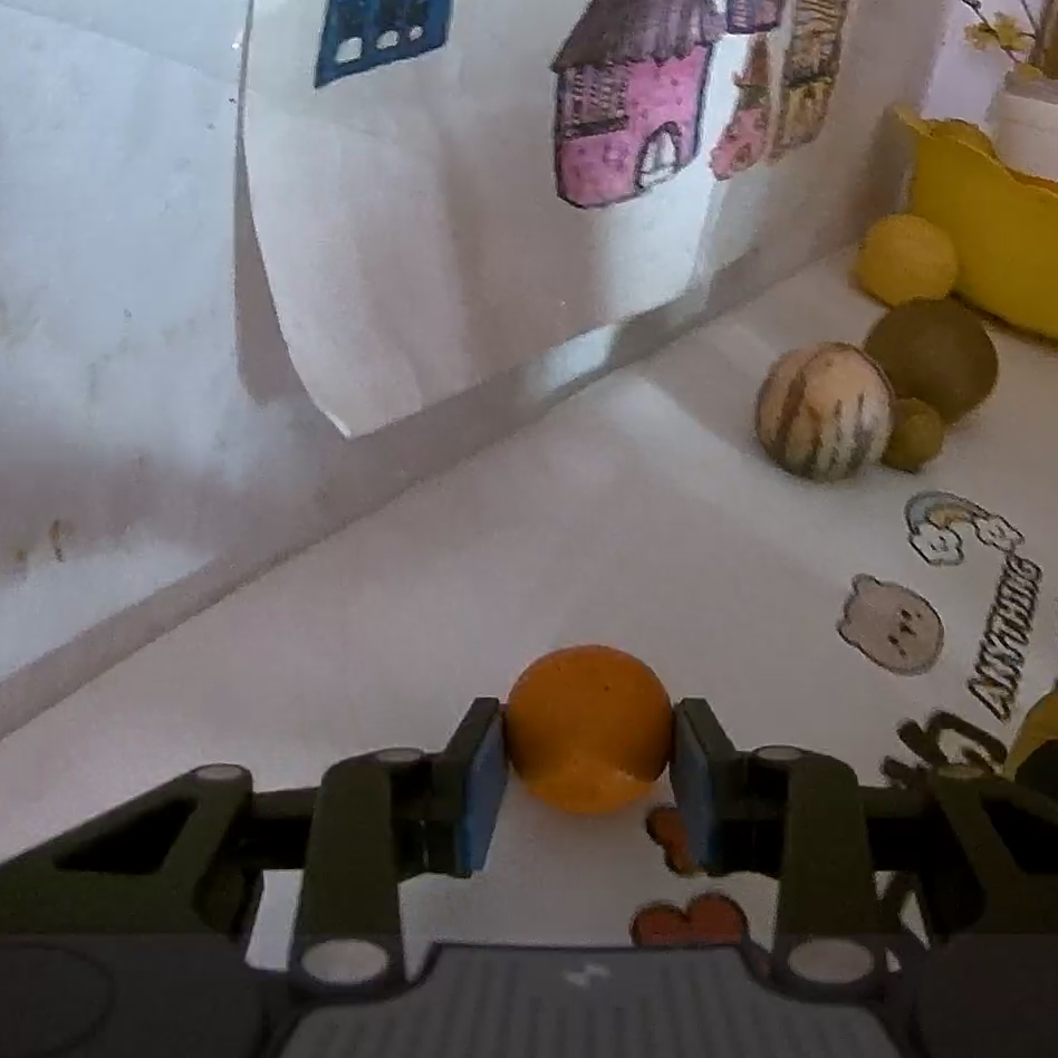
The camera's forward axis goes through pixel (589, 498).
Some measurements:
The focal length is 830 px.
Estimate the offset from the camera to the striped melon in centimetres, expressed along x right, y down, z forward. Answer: (8.0, -4.1, 26.7)
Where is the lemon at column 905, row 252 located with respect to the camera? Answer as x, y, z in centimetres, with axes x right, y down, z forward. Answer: (18.0, -15.2, 42.6)
